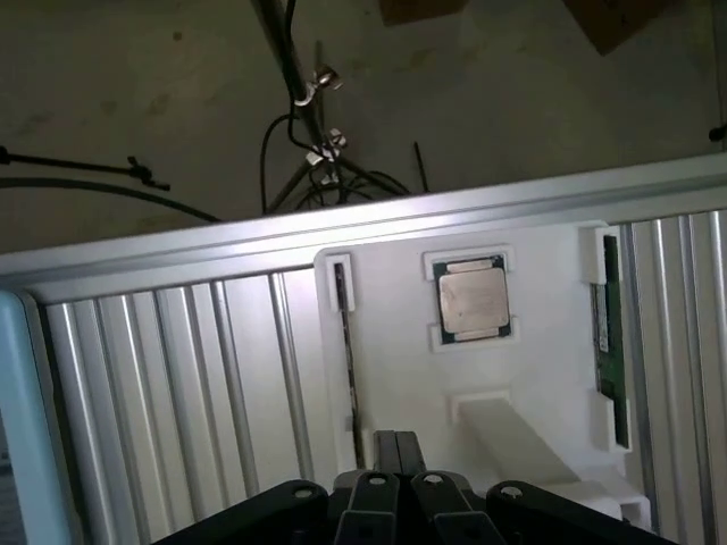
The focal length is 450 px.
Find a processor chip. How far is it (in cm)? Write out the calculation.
Location: (470, 286)
Edges: (467, 260), (477, 338)
Size in pixels = √((477 − 467)² + (338 − 260)²) = 79 px
Real size ≈ 5.0 cm
Depth = focal length × real size ÷ size in pixels = 450 × 5.0 ÷ 79 = 28.5 cm
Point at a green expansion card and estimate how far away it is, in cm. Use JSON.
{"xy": [604, 295], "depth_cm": 28.0}
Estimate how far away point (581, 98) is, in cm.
113.8
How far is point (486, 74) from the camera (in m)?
1.13
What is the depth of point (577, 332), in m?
0.30
